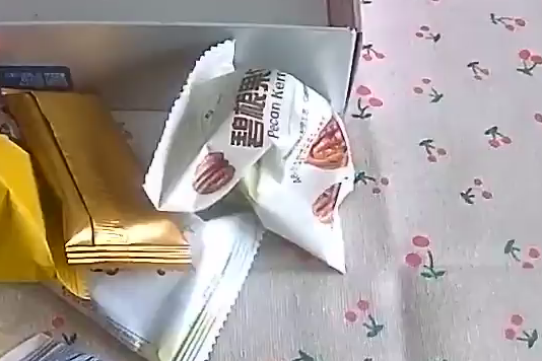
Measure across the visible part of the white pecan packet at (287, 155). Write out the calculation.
Real size ≈ 6.6 cm
Edge pixels: (169, 116), (353, 178)
Apparent size = √((353 - 169)² + (178 - 116)²) = 194 px
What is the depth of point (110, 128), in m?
0.267
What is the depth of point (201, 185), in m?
0.232
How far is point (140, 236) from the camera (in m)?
0.227
